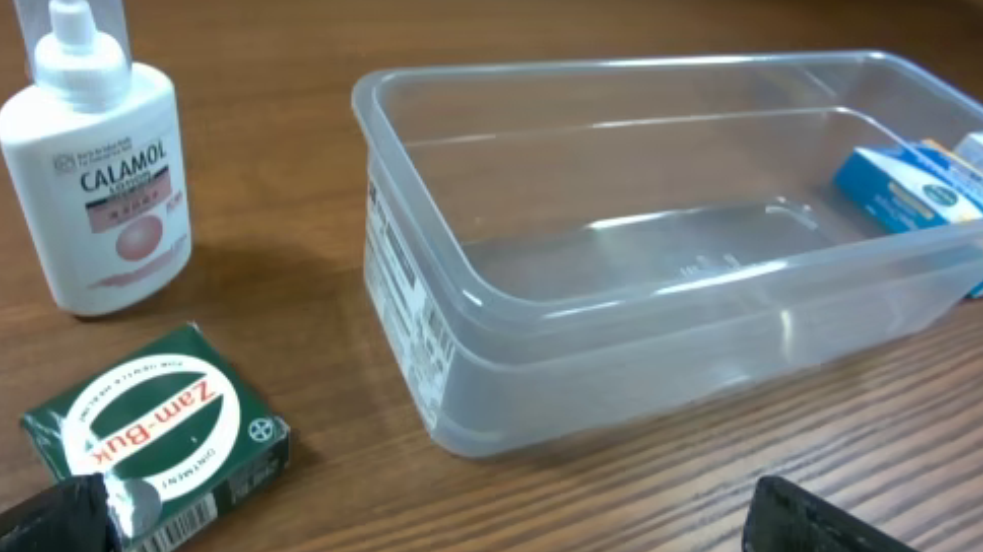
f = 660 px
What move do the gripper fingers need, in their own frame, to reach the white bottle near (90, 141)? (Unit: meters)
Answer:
To touch the white bottle near (90, 141), the robot must shift its gripper 0.113 meters left, 0.017 meters up and 0.144 meters forward.
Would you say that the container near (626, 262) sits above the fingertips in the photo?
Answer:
Yes.
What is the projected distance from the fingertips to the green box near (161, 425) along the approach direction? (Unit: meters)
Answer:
To be level with the green box near (161, 425), the gripper must still advance 0.101 meters.
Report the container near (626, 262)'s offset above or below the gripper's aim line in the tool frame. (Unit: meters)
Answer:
The TCP, moving up or down in gripper coordinates to center on the container near (626, 262), needs to go 0.075 meters down.
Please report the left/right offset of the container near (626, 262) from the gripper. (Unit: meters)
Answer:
The side-to-side move that centers the gripper on the container near (626, 262) is 0.102 meters right.
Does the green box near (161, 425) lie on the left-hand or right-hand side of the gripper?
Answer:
With respect to the fingers, the green box near (161, 425) is located on the left.
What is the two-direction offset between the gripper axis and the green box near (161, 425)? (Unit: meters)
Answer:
To line the gripper up with the green box near (161, 425) in its own frame, it should move 0.089 meters left and 0.066 meters down.
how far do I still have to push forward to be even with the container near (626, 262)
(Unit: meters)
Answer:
Along the gripper's pointing direction, the container near (626, 262) lies ahead of the fingertips by 0.246 meters.
